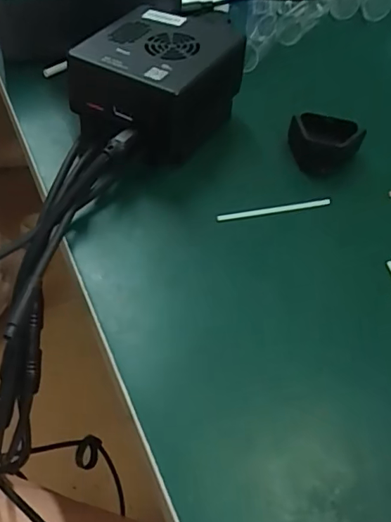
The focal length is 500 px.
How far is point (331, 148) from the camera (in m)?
0.28
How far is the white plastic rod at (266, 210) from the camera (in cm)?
25.6
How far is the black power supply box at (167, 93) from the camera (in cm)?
29.1
